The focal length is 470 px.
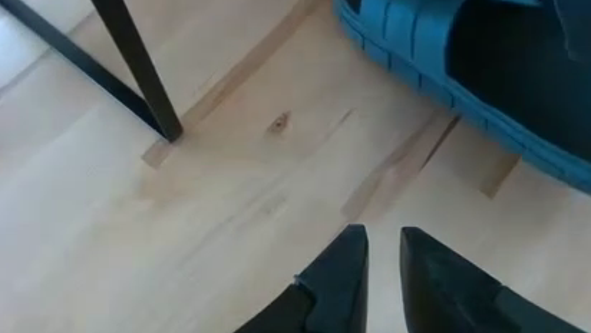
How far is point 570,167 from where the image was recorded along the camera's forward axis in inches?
8.11

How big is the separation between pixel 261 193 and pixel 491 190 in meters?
0.143

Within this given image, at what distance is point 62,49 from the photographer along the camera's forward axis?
313mm

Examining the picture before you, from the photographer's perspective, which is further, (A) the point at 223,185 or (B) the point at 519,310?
(A) the point at 223,185

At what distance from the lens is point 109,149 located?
29.0 cm

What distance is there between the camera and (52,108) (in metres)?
0.298

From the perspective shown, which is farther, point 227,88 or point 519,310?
point 227,88

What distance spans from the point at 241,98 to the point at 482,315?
0.256 m

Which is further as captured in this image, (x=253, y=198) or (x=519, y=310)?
(x=253, y=198)

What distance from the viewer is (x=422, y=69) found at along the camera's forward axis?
9.87 inches

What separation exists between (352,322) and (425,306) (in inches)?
0.99

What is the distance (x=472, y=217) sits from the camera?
0.906 ft

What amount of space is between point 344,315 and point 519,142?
0.198 meters

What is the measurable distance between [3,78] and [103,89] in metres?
0.061

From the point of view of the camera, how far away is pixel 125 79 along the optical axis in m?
0.306

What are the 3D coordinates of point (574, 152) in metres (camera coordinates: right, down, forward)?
(0.134, -0.007, 0.211)

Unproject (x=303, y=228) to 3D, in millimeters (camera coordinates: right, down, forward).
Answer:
(5, 37, 274)

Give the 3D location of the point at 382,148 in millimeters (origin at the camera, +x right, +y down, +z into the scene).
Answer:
(55, -11, 292)

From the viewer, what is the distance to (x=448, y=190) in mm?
282

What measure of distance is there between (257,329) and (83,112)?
272 millimetres

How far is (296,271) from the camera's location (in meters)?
0.266
